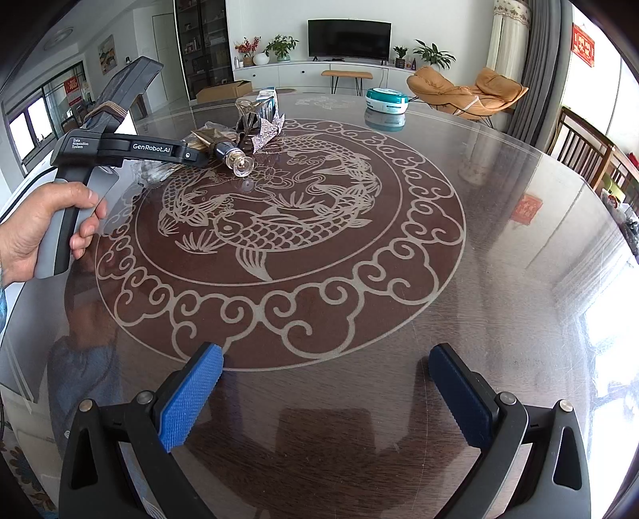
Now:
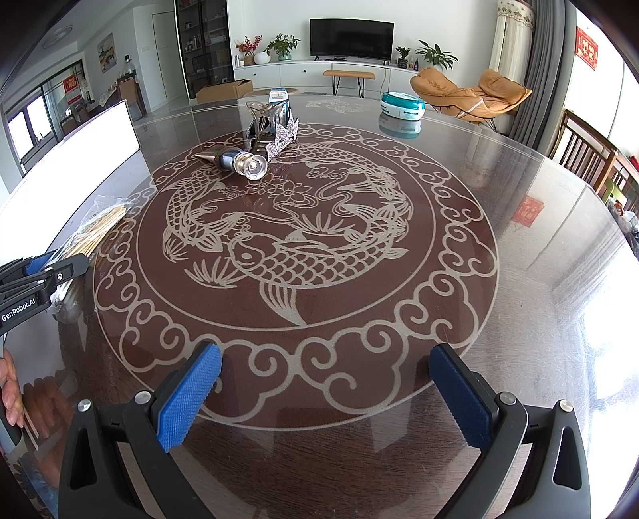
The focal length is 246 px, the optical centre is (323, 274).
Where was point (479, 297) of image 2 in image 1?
[441, 262]
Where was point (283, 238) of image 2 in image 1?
[260, 213]
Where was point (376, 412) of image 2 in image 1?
[329, 357]
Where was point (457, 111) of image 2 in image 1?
[453, 109]
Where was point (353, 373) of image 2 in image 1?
[310, 322]
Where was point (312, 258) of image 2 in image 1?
[283, 228]
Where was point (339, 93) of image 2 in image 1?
[337, 93]
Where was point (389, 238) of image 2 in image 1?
[354, 211]
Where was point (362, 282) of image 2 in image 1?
[325, 246]
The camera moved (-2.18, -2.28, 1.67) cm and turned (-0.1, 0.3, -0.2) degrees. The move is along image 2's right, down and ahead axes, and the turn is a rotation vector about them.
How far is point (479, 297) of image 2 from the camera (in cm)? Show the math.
Match in image 1: (441, 262)
Lens distortion: too large to triangulate
Depth ≈ 13.2 cm
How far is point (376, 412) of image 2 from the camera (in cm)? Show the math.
Match in image 1: (329, 357)
Lens distortion: too large to triangulate
Depth ≈ 9.8 cm
